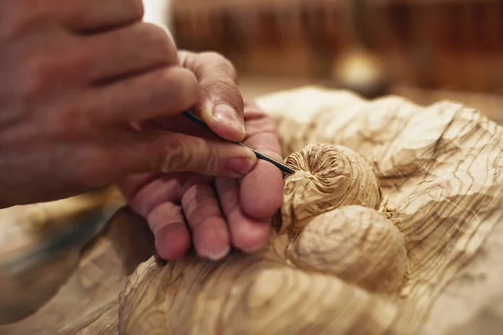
real length of the carved wooden sphere located at (353, 248) (inches) = 1.8
